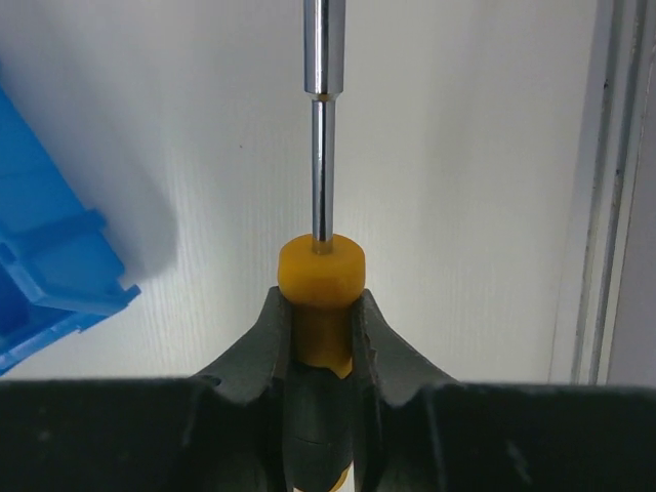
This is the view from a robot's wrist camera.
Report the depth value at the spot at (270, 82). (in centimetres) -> 33.2 cm
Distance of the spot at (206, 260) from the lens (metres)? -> 0.364 m
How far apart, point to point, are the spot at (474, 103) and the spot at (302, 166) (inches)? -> 5.6 in
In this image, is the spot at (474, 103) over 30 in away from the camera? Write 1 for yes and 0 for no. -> 0
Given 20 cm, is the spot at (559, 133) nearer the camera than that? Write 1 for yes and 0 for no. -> 0
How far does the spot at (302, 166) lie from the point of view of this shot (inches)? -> 13.7 in
